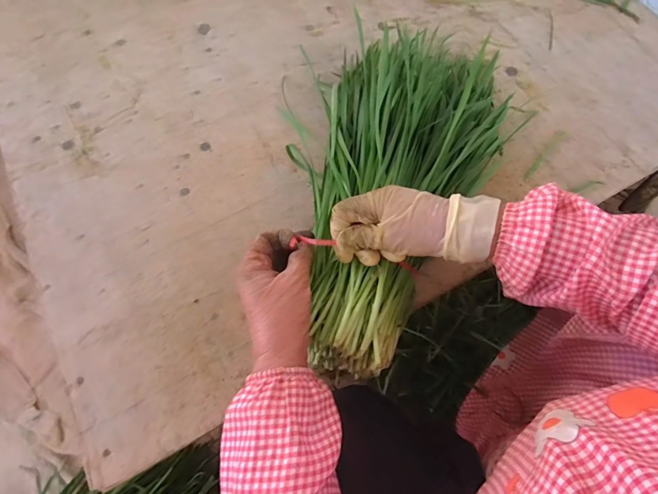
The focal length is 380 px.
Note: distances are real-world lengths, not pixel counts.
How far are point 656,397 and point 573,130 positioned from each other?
369mm

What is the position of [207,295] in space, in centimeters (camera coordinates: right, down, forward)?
(-13.5, 5.4, 44.6)

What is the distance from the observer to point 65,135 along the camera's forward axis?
542 mm

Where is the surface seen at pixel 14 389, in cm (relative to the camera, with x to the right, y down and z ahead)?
(-60.3, 27.6, 80.0)

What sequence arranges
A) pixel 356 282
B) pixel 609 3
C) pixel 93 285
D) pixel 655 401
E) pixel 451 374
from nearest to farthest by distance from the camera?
1. pixel 655 401
2. pixel 356 282
3. pixel 93 285
4. pixel 609 3
5. pixel 451 374

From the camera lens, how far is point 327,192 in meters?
0.412

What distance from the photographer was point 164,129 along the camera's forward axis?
1.761 ft

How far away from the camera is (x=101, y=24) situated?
2.041ft

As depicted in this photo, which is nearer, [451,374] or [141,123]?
[141,123]

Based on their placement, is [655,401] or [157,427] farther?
[157,427]

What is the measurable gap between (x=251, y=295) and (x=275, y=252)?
54mm

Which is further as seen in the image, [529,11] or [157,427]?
[529,11]

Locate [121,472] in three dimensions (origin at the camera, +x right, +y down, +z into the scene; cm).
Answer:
(-19.6, 21.5, 38.6)

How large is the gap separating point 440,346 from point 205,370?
452 mm

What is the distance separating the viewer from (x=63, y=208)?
19.65 inches

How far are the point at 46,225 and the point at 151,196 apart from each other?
0.123 m

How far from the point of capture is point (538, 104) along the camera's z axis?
489 millimetres

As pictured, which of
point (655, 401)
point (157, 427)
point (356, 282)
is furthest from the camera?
point (157, 427)

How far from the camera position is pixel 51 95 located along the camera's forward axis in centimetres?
57.0

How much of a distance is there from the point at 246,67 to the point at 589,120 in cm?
48.0

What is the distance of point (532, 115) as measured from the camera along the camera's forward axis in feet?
1.592

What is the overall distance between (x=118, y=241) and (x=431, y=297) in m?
0.376

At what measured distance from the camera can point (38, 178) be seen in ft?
1.694
